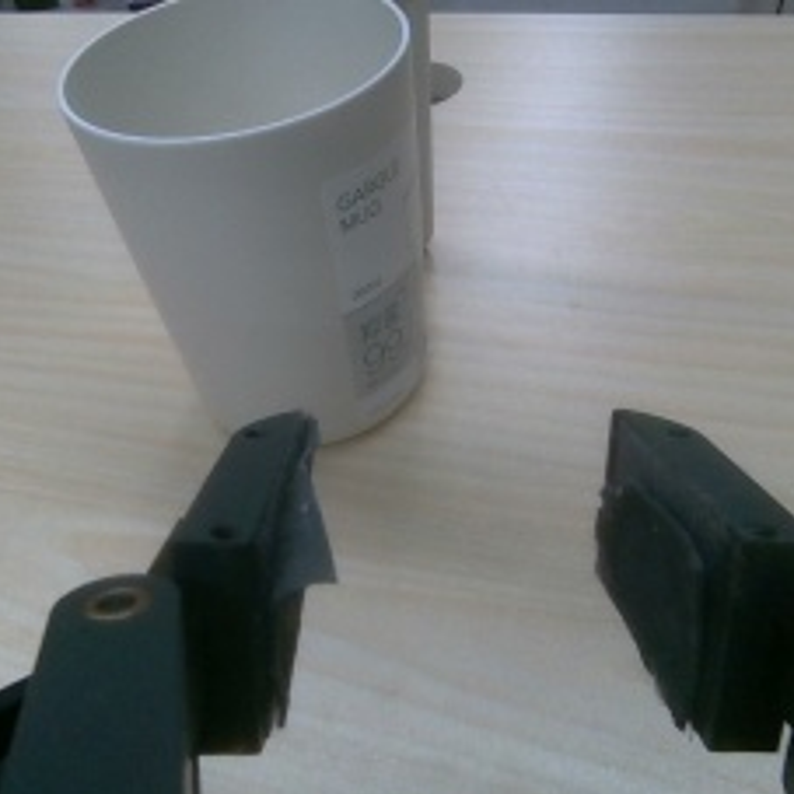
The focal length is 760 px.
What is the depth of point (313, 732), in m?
0.165
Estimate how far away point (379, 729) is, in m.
0.164
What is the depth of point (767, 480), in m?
0.195
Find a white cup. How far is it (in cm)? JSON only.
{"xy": [239, 110], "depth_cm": 20.1}
